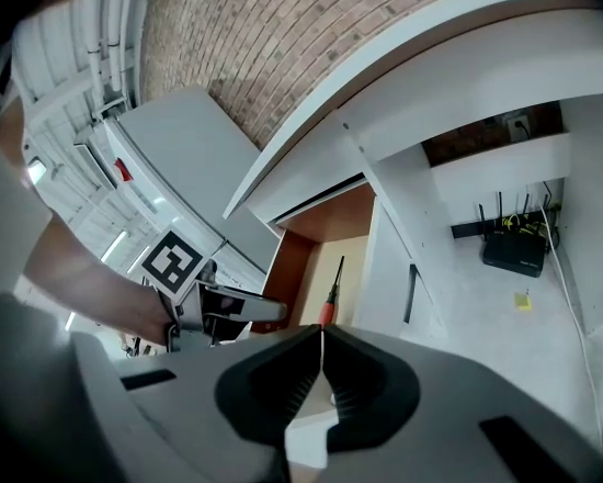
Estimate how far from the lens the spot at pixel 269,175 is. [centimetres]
It's 28.3 centimetres away.
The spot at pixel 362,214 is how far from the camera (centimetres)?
Around 28.2 centimetres.
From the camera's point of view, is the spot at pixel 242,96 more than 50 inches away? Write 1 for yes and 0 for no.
0
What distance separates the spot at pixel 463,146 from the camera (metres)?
Maybe 0.394 metres.
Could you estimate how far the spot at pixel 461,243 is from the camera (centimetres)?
That's 57.3 centimetres.
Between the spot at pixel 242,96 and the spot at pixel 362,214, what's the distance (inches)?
My estimate is 37.7 inches.
